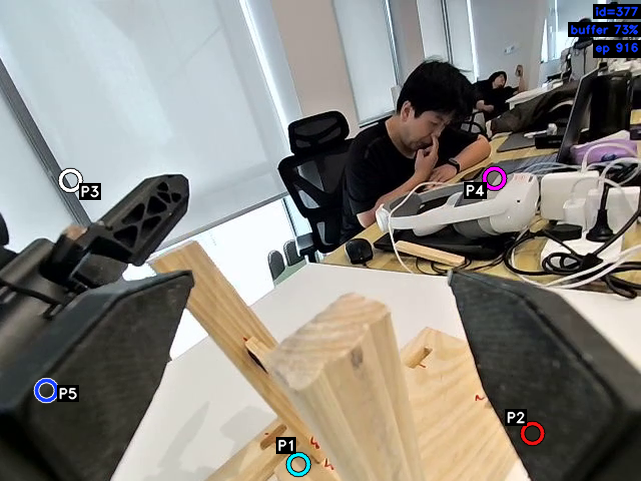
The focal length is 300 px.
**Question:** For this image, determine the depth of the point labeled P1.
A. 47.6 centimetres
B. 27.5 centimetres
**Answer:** B

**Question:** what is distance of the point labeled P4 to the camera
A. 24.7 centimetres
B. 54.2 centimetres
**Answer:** B

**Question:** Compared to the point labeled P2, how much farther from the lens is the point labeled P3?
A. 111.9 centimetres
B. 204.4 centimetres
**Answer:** A

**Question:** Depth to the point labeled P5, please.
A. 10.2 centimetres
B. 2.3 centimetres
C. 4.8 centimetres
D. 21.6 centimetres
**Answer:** C

